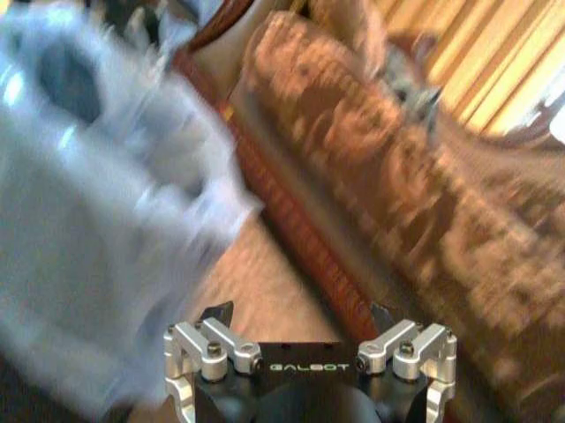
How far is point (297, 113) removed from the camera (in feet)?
2.433

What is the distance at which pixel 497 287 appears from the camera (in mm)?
550

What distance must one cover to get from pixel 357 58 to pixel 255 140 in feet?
1.295

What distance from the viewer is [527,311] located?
0.532m

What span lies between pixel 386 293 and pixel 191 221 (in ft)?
2.036

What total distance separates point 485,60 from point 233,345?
2.328 m

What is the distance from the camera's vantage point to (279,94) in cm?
76.6

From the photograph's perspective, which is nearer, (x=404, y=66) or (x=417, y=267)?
(x=417, y=267)

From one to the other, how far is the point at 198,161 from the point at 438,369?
0.239 meters

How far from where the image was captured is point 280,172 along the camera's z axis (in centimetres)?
86.5

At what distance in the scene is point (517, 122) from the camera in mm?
1784

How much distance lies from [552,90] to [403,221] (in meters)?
1.843

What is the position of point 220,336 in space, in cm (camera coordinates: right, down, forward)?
(-3.0, 4.1, 13.2)

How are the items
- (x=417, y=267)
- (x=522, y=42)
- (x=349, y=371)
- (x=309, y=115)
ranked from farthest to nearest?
(x=522, y=42) > (x=309, y=115) > (x=417, y=267) > (x=349, y=371)

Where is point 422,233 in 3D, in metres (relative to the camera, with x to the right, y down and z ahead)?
(0.290, 0.027, 0.607)

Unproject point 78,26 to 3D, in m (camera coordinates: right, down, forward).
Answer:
(-0.174, -0.120, 0.238)

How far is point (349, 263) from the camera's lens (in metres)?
0.765

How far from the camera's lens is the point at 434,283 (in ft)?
1.930

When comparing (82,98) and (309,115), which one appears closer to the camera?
(82,98)

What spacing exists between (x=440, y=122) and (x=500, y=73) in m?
0.768

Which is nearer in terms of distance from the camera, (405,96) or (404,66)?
(405,96)

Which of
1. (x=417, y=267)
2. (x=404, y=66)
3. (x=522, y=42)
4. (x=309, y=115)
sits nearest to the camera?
(x=417, y=267)

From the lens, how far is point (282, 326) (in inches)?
27.79
